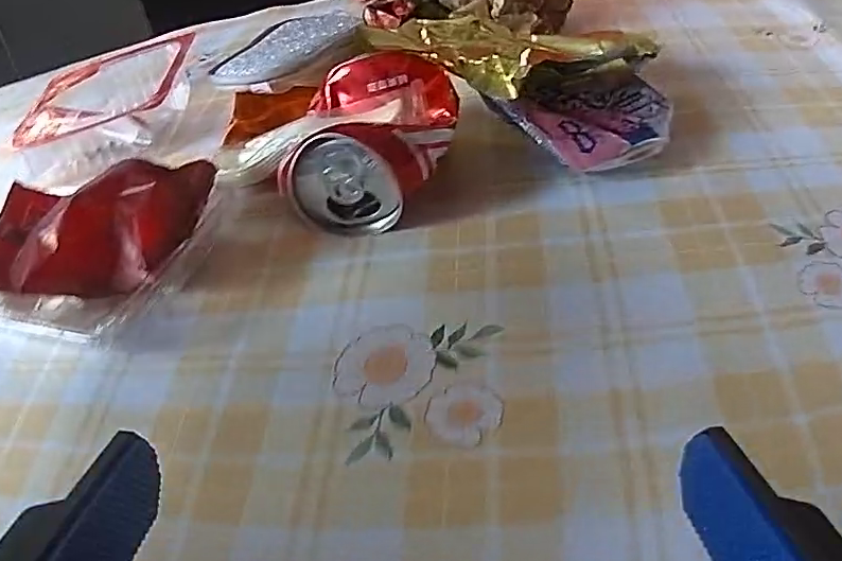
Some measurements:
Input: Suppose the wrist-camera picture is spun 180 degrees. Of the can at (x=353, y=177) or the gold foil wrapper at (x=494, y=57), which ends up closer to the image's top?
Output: the can
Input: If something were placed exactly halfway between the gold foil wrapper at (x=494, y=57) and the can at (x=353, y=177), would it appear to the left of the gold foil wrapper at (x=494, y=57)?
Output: yes
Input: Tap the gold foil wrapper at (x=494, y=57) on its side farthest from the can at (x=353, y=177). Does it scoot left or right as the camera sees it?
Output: left
